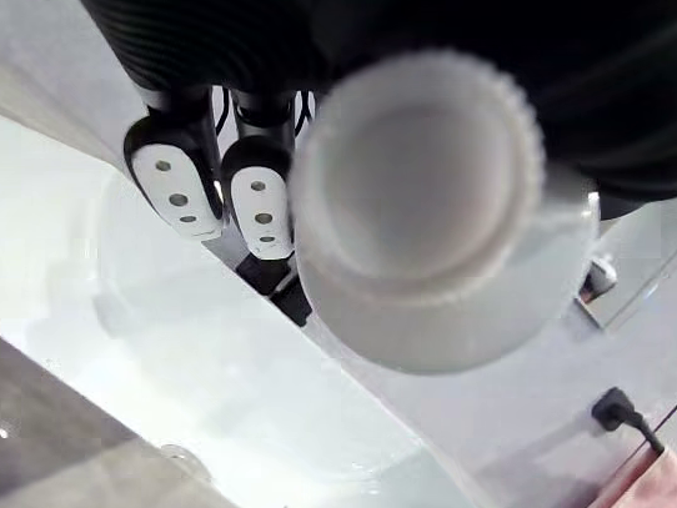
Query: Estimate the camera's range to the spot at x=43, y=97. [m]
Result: around 0.42 m
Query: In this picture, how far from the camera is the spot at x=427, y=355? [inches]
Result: around 3 in
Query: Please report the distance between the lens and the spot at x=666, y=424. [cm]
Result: around 59 cm
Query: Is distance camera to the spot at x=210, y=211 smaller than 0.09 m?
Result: no
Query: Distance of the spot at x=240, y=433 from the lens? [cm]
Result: around 36 cm
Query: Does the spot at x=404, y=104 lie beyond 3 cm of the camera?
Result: yes
